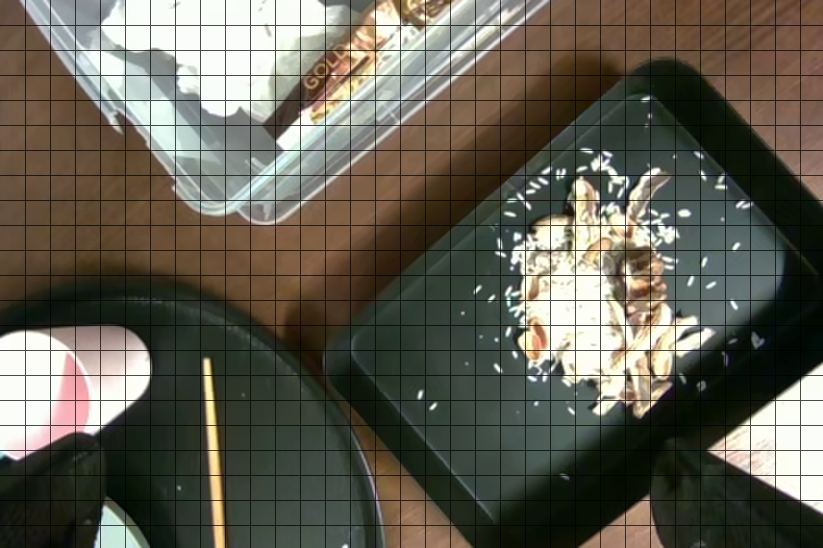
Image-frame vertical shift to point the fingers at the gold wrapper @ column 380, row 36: up
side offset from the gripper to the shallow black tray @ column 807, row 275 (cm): right 26
